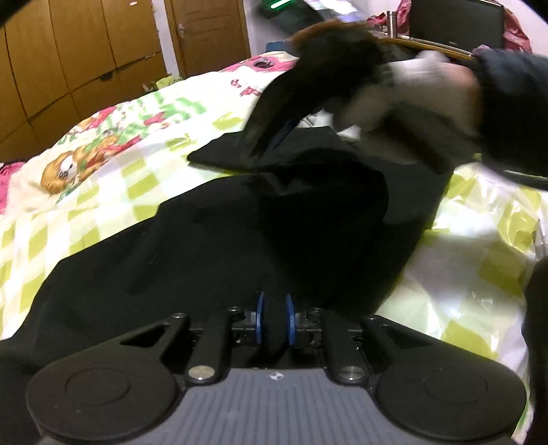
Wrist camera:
[request] Is point (213, 143) in front of point (139, 307), as seen from the camera?
[reply] Nope.
[request] So how far away from us is point (105, 101) in this picture, in cm?
[reply] 147.0
[request] Where in the image do you see a bed, and how far from the camera (in cm)?
[reply] (144, 144), 46.1 cm
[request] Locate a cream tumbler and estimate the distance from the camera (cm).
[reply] Not in this picture.
